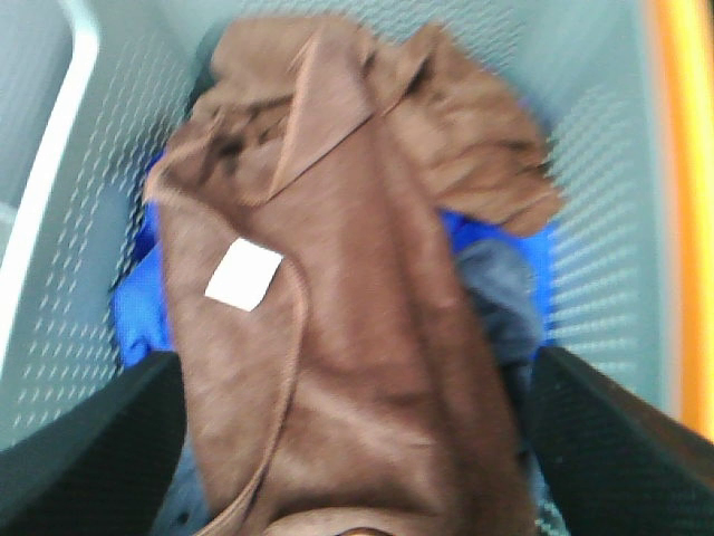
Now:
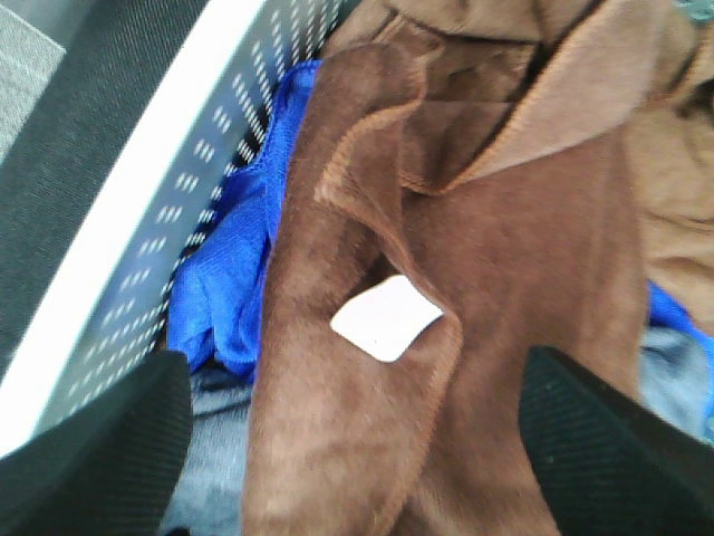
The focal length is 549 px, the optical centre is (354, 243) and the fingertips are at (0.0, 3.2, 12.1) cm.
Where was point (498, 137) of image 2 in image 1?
[284, 151]
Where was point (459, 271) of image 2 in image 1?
[292, 238]
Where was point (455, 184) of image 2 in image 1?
[274, 190]
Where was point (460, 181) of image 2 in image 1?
[276, 187]
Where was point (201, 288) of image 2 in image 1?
[129, 308]
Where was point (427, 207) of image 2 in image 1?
[263, 210]
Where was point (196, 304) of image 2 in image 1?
[130, 319]
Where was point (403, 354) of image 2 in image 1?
[264, 300]
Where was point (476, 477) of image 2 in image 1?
[343, 367]
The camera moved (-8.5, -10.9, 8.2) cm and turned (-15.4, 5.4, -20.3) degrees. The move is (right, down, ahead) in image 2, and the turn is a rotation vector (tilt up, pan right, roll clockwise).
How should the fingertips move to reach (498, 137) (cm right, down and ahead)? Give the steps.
Match in image 1: (284, 151)
Lens distortion: small
With the camera's turn undone = (284, 151) rotated by (15.4, -5.4, 20.3) degrees = (291, -43)
Shift in x = 291 - 498 = -207 px
Pixels from centre = 291 - 354 = -63 px
Depth = (focal length * move right - pixels from centre * move ahead) / shift = (549 * (-8.5) - (-63) * 8.2) / (-207) = (-4666.5 - (-516.6)) / (-207) = -4149.9 / (-207) = 20.0 cm
Right of the camera = (x - centre x) * depth / focal length = (498 - 354) * 20.0 / 549 = 5.2 cm
Down from the camera = (y - centre y) * depth / focal length = (137 - 243) * 20.0 / 549 = -3.9 cm
Offset = (right, down, depth) - fingertips = (5.2, -3.9, 20.0) - (0.0, 3.2, 12.1) = (5.2, -7.1, 7.9) cm
If I closed now, would that point be between the fingertips? no
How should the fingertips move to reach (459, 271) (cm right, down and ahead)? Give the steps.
Match in image 1: (292, 238)
Lens distortion: small
With the camera's turn undone = (292, 238) rotated by (15.4, -5.4, 20.3) degrees = (269, 56)
Shift in y = 56 - 271 = -215 px
Pixels from centre = 56 - 243 = -187 px
Depth = (focal length * move down - pixels from centre * move ahead) / shift = (549 * (-10.9) - (-187) * 8.2) / (-215) = (-5984.1 - (-1533.4)) / (-215) = -4450.7 / (-215) = 20.7 cm
Right of the camera = (x - centre x) * depth / focal length = (459 - 354) * 20.7 / 549 = 4.0 cm
Down from the camera = (y - centre y) * depth / focal length = (271 - 243) * 20.7 / 549 = 1.1 cm
Offset = (right, down, depth) - fingertips = (4.0, 1.1, 20.7) - (0.0, 3.2, 12.1) = (4.0, -2.1, 8.6) cm
If I closed now, would that point be between the fingertips? no
